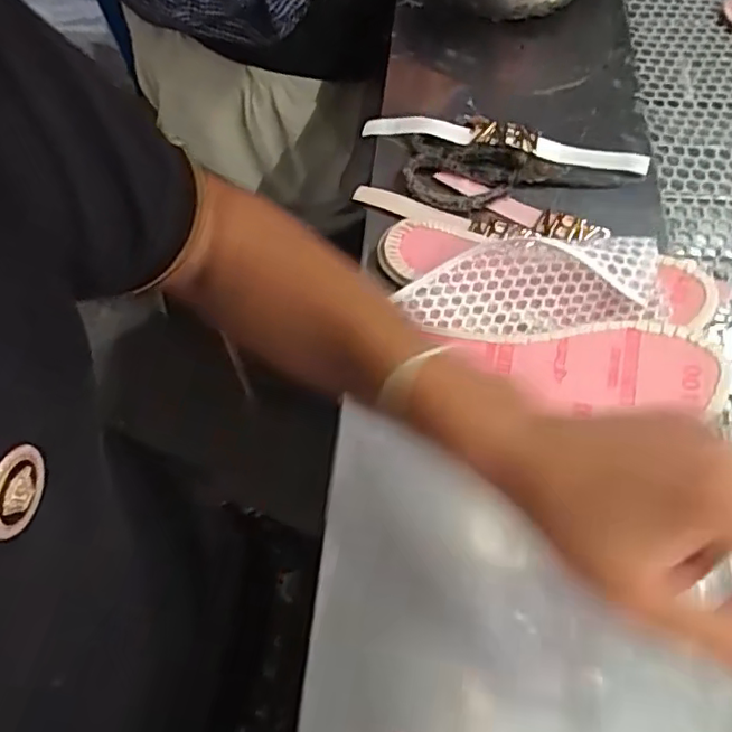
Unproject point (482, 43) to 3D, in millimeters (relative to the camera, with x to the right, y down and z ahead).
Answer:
(127, -350, 681)

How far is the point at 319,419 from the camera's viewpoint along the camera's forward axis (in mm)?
1238

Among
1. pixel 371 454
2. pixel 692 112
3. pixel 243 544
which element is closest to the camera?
pixel 371 454

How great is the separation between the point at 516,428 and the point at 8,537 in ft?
0.583

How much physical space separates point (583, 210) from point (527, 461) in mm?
346

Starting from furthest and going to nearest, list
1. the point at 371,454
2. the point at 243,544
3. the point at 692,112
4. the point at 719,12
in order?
the point at 719,12, the point at 692,112, the point at 243,544, the point at 371,454

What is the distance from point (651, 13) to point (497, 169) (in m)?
0.335

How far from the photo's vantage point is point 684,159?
0.580 meters

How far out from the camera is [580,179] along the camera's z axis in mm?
551

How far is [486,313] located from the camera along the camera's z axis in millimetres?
486

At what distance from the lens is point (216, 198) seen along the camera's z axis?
356mm

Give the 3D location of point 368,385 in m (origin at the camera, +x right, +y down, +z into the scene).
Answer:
(0.003, 0.008, 0.323)

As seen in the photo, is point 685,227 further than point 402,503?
Yes

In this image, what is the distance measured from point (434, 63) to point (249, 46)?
0.207m

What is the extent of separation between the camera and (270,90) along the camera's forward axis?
82.0 cm

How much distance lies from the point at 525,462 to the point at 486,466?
23 millimetres

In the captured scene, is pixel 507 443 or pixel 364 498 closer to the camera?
pixel 507 443

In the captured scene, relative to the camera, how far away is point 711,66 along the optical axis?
0.643 metres

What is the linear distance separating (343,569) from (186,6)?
53.9 centimetres

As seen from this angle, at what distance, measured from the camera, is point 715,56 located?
64.8cm

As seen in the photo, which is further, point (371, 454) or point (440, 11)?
point (440, 11)

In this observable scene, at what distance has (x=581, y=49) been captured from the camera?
67.2cm

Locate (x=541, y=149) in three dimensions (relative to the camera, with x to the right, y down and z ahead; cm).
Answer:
(15.6, -19.2, 56.3)
